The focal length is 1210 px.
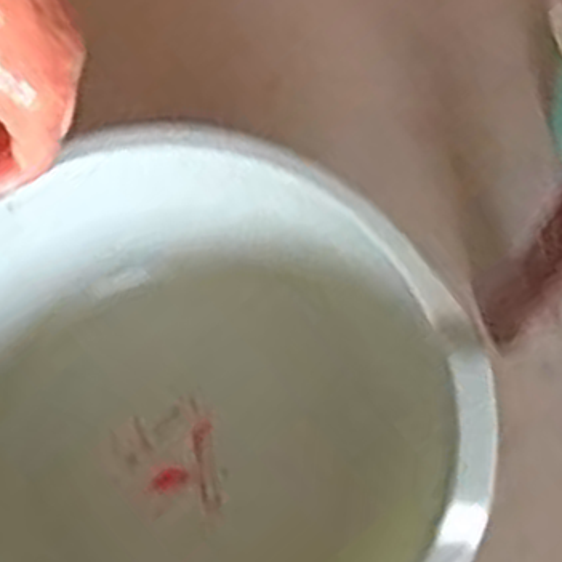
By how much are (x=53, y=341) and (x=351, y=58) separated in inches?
16.97

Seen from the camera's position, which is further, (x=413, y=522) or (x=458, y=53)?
(x=458, y=53)

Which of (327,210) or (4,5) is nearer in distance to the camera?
(4,5)

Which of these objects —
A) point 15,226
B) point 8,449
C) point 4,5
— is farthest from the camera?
point 8,449

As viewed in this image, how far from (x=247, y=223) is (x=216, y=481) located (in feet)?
0.721

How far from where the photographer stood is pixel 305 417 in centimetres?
98.0

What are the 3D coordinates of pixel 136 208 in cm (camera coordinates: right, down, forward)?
(-10.4, -5.1, 88.2)

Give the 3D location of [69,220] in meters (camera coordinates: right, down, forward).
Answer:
(-0.152, -0.043, 0.881)

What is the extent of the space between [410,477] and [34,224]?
350 mm

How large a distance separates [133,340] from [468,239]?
322mm

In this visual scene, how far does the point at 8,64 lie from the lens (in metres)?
0.445

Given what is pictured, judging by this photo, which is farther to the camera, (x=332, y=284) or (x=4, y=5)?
(x=332, y=284)

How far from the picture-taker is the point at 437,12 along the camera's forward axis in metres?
1.192

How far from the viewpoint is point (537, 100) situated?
1126 mm

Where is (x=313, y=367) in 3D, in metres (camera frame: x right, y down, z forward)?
(0.026, 0.071, 0.986)

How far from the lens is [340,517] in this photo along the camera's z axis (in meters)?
0.957

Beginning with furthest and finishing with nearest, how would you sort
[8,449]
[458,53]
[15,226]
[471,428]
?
[458,53] > [8,449] > [15,226] > [471,428]

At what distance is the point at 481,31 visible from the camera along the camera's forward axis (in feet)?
3.831

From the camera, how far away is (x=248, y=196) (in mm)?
869

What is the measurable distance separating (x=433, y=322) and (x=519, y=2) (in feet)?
1.543

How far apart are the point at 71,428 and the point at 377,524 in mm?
260

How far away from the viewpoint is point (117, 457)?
38.44 inches

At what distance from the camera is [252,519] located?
0.965 meters
